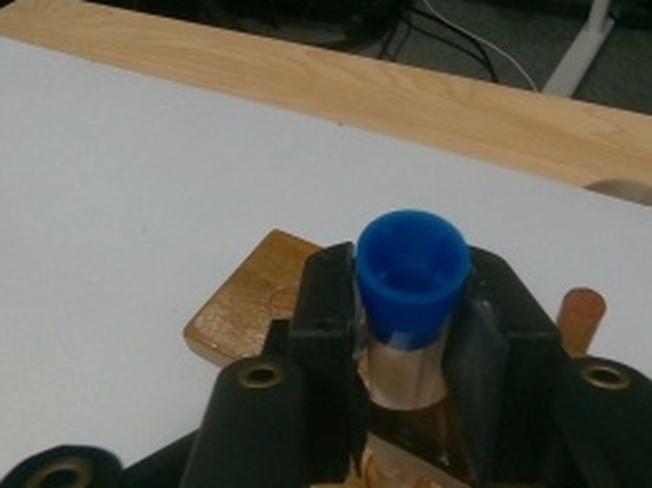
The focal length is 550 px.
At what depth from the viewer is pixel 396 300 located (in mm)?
81

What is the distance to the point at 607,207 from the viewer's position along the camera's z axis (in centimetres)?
24.3

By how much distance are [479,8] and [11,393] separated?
175.4 cm

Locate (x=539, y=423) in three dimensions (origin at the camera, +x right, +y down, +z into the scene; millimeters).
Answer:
(30, 25, 73)

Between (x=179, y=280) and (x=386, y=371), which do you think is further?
(x=179, y=280)

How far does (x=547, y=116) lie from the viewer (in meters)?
0.321

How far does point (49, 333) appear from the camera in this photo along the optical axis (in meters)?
0.234

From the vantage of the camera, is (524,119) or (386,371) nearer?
(386,371)

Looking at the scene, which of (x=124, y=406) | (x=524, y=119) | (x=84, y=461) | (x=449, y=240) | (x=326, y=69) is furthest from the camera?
(x=326, y=69)

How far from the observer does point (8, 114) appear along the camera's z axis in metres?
0.356

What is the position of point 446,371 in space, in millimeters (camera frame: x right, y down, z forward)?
(21, 22, 92)

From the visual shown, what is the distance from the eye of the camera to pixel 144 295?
24.2 cm

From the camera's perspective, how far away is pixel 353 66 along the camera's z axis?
0.383 m

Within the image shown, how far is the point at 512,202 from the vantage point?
0.251 metres

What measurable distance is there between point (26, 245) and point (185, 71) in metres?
0.188

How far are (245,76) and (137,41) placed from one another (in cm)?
11.7

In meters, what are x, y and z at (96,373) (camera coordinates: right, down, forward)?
(-0.090, 0.051, 0.218)

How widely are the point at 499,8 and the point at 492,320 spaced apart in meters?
1.810

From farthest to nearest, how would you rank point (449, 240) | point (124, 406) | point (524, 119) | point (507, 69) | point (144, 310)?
point (507, 69) → point (524, 119) → point (144, 310) → point (124, 406) → point (449, 240)

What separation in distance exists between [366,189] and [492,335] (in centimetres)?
19.9

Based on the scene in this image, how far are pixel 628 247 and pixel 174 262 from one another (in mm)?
198

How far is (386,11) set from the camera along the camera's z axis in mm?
1596
